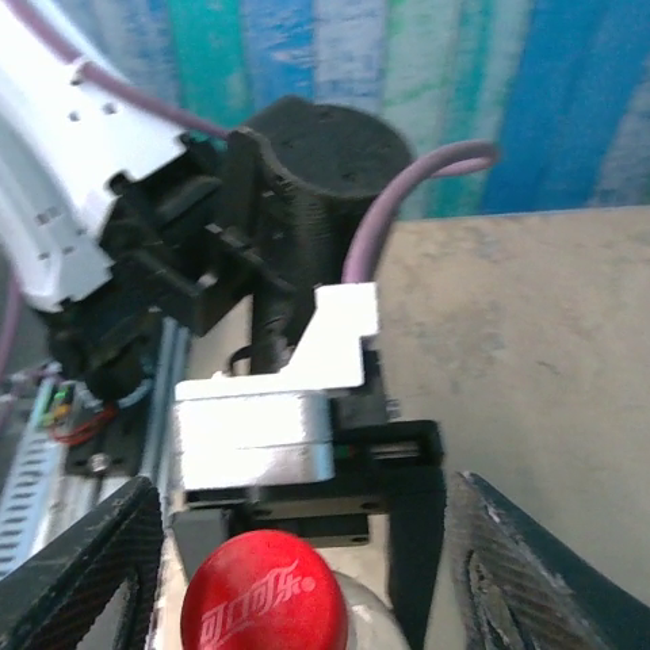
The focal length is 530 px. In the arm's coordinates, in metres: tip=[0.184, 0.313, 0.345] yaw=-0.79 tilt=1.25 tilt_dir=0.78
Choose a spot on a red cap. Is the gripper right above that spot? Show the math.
Red cap: at (264, 591)
Where the gripper would land: below the picture
Gap right in the picture ≈ -0.007 m
Gap up in the picture ≈ -0.013 m, ignoring height (the point only appears above the landing spot because of the viewpoint)
Picture right, in the arm's axes = (cos(yaw), sin(yaw)) = (cos(-0.79), sin(-0.79)) = (0.704, -0.710)
Picture up, in the arm's axes = (-sin(yaw), cos(yaw)) = (0.710, 0.704)
Move = gap right × picture right + gap up × picture up = -0.007 × (0.704, -0.710) + (-0.013) × (0.710, 0.704) = (-0.014, -0.004) m
New position = tip + move = (0.184, 0.313) + (-0.014, -0.004) = (0.170, 0.309) m
Distance to move = √((-0.014)² + (-0.004)²) = 0.015 m
Lined up (within 0.02 m)? 0.015 < 0.02, so yes
